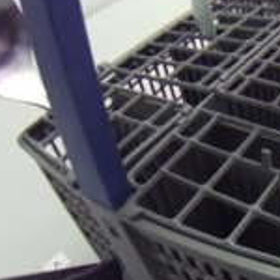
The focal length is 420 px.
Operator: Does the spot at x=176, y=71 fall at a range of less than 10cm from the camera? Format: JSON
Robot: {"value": false}
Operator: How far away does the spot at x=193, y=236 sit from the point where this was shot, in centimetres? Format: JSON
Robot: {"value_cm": 12.3}
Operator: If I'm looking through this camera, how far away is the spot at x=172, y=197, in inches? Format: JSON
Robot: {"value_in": 5.7}
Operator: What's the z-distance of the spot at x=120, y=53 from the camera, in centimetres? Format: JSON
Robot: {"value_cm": 52.6}
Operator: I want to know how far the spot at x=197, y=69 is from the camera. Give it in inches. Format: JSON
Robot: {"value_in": 7.8}
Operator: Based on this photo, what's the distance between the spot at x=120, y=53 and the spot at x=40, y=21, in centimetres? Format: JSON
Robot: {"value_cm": 42.3}
